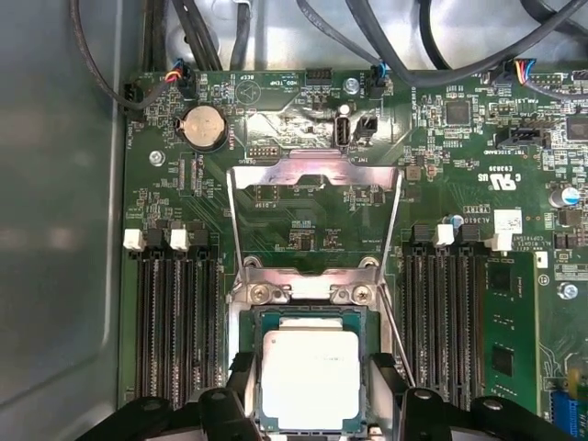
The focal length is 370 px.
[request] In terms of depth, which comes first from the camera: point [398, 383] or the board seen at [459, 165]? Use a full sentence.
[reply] Of point [398, 383] and the board seen at [459, 165], nearest the camera position is point [398, 383].
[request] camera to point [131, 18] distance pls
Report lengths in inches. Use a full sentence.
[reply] The distance between the lens and point [131, 18] is 7.3 inches.
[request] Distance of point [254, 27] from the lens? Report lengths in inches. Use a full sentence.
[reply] From where the picture was taken, point [254, 27] is about 7.7 inches away.
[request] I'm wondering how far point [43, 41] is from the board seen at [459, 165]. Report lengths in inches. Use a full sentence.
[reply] The board seen at [459, 165] and point [43, 41] are 7.0 inches apart.
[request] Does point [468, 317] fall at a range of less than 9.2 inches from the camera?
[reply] yes
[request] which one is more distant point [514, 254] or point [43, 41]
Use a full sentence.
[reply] Of point [514, 254] and point [43, 41], the one farther from the camera is point [514, 254].
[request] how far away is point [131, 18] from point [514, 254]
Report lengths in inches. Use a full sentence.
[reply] Point [514, 254] and point [131, 18] are 8.3 inches apart.
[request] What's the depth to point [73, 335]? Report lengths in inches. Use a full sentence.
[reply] The z-distance from the camera to point [73, 335] is 5.6 inches.
